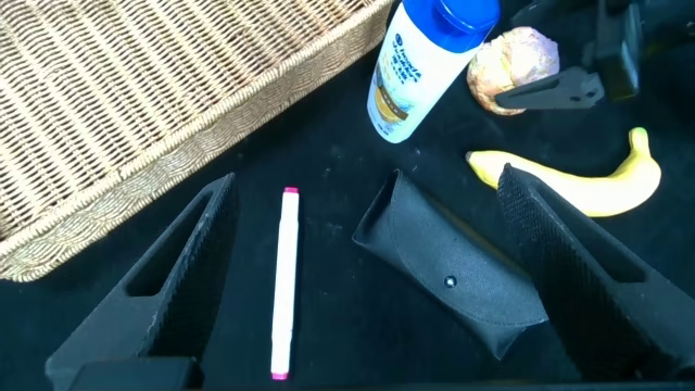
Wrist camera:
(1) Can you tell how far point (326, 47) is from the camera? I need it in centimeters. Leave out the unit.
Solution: 27.3
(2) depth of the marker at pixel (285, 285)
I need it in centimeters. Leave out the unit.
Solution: 28.7
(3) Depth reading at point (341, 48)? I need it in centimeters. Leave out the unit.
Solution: 29.4
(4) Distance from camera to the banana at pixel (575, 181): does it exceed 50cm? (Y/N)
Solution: N
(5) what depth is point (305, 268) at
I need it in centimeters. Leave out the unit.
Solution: 29.8
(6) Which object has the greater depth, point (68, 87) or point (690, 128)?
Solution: point (690, 128)
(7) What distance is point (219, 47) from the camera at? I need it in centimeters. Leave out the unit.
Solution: 32.3
